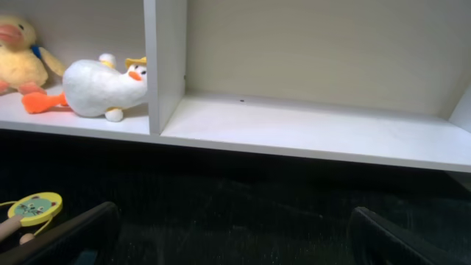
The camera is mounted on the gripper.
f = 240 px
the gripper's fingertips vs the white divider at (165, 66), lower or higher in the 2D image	lower
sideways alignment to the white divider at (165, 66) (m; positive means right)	-0.090
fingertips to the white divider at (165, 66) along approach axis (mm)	235
